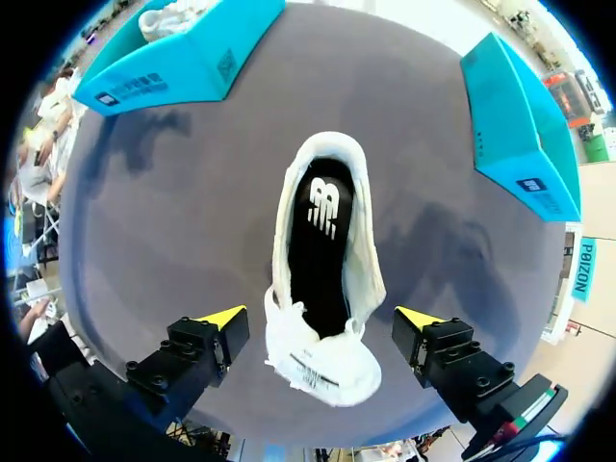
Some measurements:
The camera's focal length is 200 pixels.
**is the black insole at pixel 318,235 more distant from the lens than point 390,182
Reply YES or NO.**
NO

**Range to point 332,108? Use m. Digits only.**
0.233

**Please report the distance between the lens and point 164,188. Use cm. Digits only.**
22.0

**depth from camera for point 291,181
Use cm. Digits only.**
15.1

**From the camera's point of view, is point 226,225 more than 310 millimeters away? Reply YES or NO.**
NO

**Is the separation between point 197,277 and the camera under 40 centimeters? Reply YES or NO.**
YES

